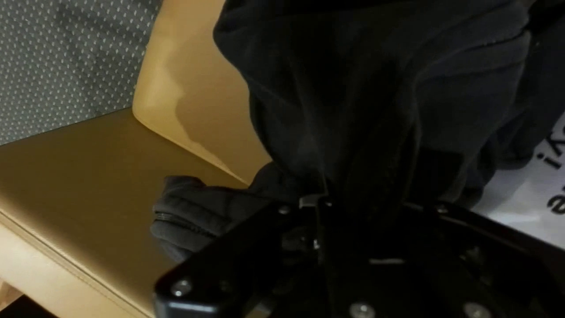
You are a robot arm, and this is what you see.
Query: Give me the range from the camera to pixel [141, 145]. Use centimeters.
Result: Roughly 49.3 cm
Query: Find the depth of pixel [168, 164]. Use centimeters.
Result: Roughly 48.5 cm
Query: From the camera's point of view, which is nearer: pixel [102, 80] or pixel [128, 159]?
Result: Pixel [128, 159]
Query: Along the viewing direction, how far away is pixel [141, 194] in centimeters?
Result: Roughly 41.4 cm
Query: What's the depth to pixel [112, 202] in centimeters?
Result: Roughly 38.5 cm
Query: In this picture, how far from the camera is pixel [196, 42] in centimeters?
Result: Roughly 45.8 cm
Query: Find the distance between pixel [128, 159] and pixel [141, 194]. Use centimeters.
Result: Roughly 7.2 cm
